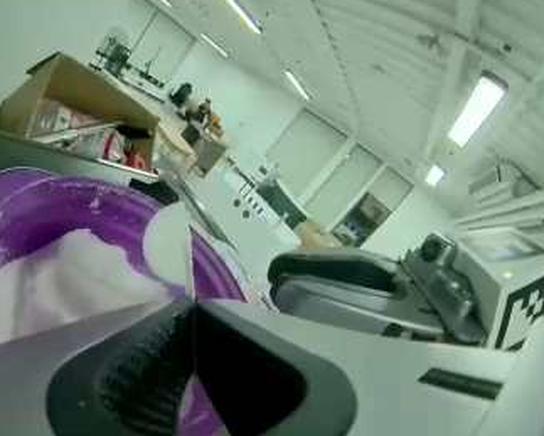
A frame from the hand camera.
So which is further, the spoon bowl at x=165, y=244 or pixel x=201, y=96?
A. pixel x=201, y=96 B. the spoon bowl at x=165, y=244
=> A. pixel x=201, y=96
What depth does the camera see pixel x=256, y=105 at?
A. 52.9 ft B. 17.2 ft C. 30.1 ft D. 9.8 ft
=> B. 17.2 ft
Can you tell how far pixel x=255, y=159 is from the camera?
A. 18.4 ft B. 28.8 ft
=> A. 18.4 ft
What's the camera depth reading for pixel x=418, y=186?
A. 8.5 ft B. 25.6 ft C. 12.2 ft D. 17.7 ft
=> D. 17.7 ft
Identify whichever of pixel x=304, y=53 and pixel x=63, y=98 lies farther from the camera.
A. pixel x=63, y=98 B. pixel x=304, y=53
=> B. pixel x=304, y=53
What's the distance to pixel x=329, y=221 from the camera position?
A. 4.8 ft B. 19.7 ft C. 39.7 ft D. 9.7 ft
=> B. 19.7 ft
